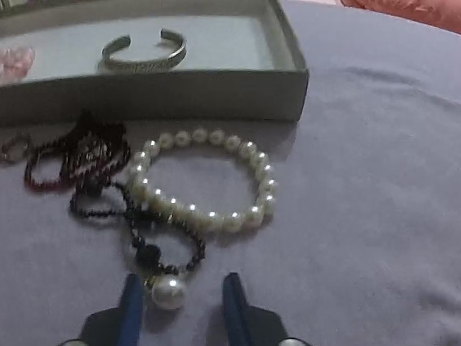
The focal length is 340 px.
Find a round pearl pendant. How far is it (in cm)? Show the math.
Pixel: (167, 291)
Edges: (168, 274), (168, 310)
Size in pixels = 310 - 274 = 36 px
True size: about 1.4 cm
Distance = focal length * true size / size in pixels = 340 * 1.4 / 36 = 13.2 cm
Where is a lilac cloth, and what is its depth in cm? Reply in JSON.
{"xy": [449, 231], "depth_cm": 13.8}
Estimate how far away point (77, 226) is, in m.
0.157
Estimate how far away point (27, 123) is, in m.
0.211
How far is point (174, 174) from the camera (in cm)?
17.4
